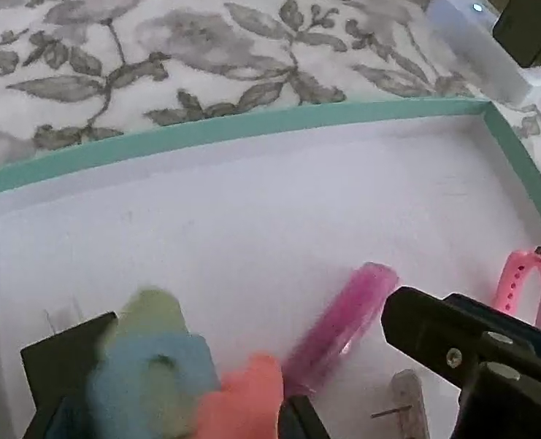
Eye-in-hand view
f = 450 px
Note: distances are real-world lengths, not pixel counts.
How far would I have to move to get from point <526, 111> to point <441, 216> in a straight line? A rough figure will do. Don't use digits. one hundred sixty-nine millimetres
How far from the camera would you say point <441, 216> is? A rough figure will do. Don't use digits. two hundred twenty-nine millimetres
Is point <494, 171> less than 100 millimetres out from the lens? no
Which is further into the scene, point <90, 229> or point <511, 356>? point <90, 229>
